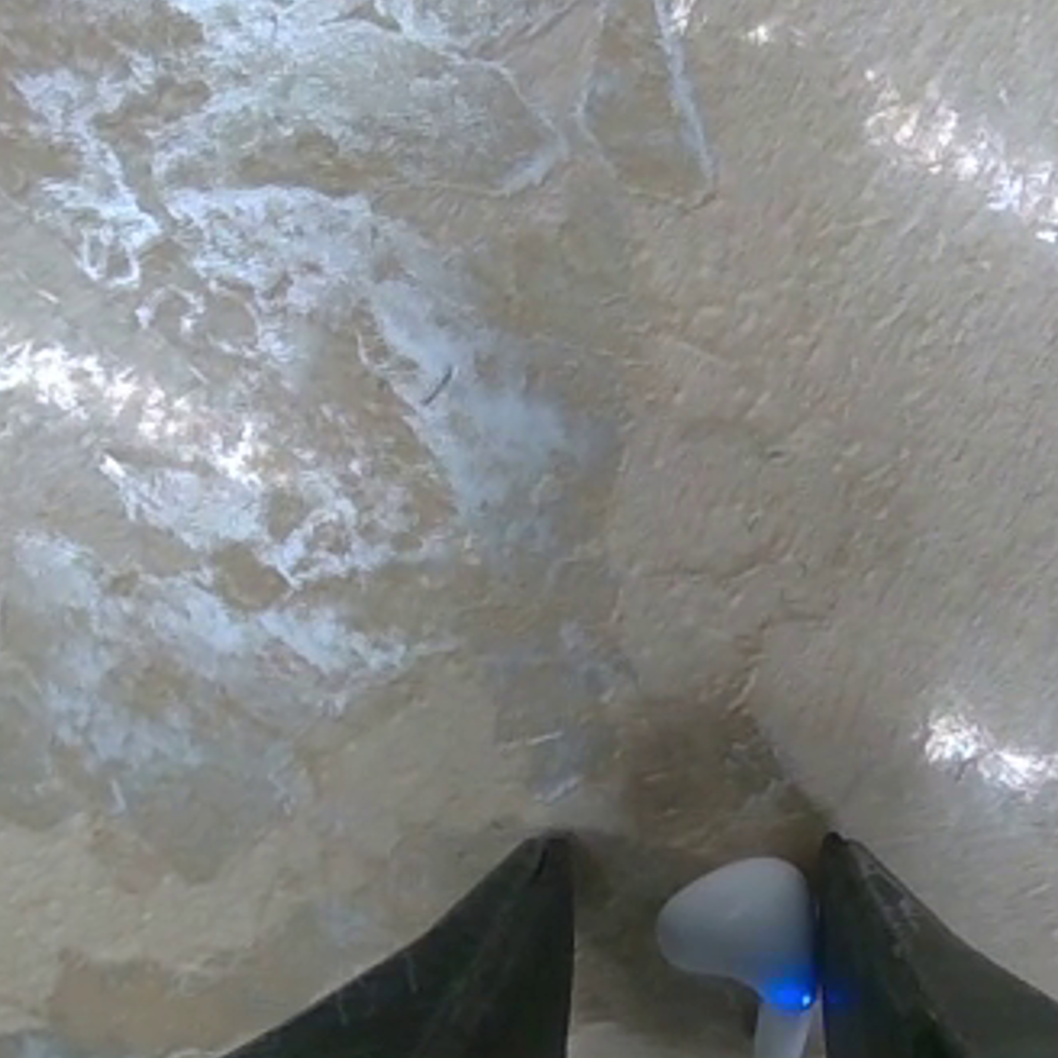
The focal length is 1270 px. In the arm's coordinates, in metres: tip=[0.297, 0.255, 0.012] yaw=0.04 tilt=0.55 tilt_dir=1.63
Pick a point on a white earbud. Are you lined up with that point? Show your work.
White earbud: pixel (740, 920)
Where the gripper would land: (694, 858)
Offset right in the picture ~ 0.006 m
Offset up in the picture ~ -0.007 m
Picture right, in the arm's axes = (cos(yaw), sin(yaw)) = (cos(0.04), sin(0.04)) = (0.999, 0.040)
Picture up, in the arm's axes = (-sin(yaw), cos(yaw)) = (-0.040, 0.999)
Move = offset right * picture right + offset up * picture up = 0.006 * (0.999, 0.040) + (-0.007) * (-0.040, 0.999) = (0.006, -0.007) m
Target = tip + move = (0.297, 0.255) + (0.006, -0.007) = (0.303, 0.248) m
Length of the move = sqrt(0.006**2 + (-0.007)**2) = 0.009 m
Lined up (within 0.02 m)? 0.009 < 0.02, so yes
